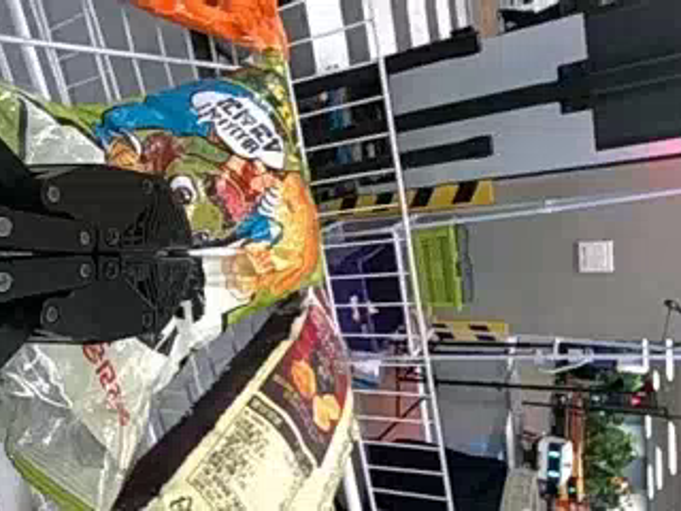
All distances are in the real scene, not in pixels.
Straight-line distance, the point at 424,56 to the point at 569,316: 3.9ft.
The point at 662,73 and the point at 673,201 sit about 2.8ft from each other.
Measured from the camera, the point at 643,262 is 5.6ft away.
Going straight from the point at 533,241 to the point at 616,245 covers 1.0ft.
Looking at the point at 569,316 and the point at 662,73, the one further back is the point at 569,316.
